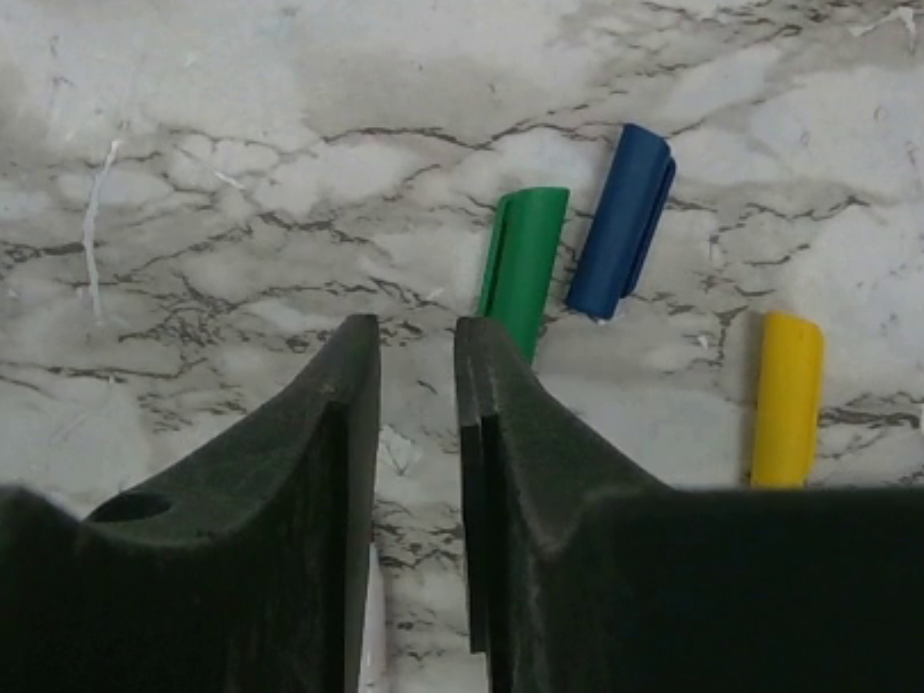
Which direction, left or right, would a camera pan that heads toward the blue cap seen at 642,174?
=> Right.
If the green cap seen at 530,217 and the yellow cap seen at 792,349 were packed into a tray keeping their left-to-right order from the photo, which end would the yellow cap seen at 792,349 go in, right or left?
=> Right.
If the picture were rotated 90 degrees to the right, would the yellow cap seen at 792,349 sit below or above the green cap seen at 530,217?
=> Below.
